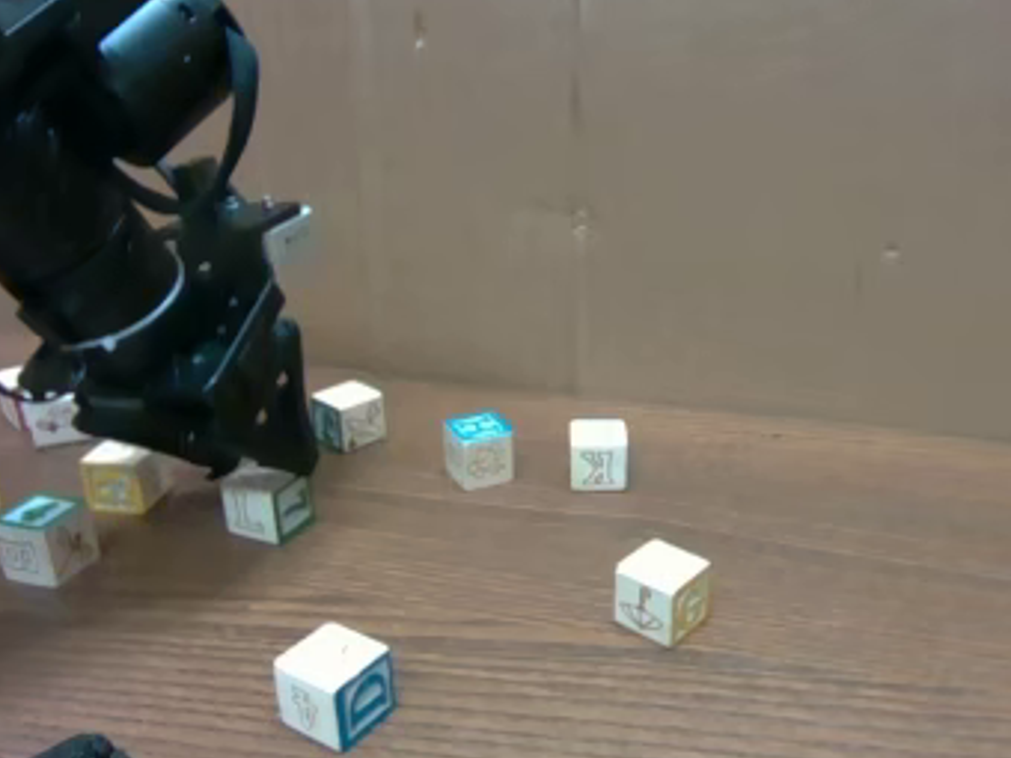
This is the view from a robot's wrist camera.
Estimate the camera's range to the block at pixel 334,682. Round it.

34 cm, roughly.

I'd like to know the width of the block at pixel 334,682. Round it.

Around 4 cm, I'd say.

